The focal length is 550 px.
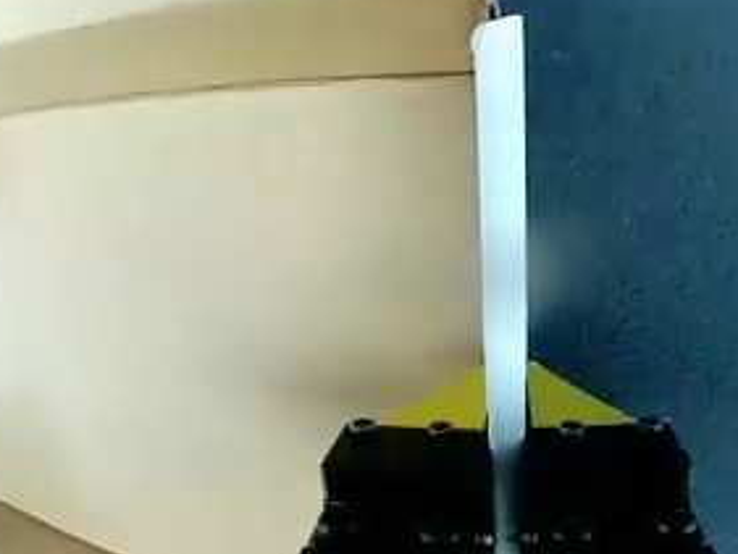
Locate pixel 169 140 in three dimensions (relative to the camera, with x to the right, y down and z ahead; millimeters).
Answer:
(-47, -29, 119)

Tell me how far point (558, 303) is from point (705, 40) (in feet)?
0.211

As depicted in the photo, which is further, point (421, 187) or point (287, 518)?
point (287, 518)

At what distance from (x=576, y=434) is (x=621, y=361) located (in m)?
0.037

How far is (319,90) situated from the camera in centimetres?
10.7

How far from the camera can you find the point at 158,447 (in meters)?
0.143

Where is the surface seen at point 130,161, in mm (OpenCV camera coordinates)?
(-59, -25, 124)

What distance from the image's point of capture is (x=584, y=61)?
9.9cm

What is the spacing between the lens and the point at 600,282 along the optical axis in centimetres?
10.6

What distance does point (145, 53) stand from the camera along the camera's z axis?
0.113 metres

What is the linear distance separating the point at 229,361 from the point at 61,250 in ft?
0.192

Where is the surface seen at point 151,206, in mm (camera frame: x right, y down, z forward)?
(-53, -14, 125)

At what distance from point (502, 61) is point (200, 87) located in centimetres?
7.4

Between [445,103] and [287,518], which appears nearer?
[445,103]

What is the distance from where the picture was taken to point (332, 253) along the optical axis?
11.6cm

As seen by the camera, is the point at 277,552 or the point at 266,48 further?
the point at 277,552

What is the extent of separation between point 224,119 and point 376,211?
0.039 metres

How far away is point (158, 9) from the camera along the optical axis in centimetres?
10.9

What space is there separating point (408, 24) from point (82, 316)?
0.374 ft

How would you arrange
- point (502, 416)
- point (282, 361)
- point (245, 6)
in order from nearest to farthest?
1. point (502, 416)
2. point (245, 6)
3. point (282, 361)

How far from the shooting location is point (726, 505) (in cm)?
10.6

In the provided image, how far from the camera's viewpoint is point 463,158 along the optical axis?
0.103 meters

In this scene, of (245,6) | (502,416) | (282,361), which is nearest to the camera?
(502,416)
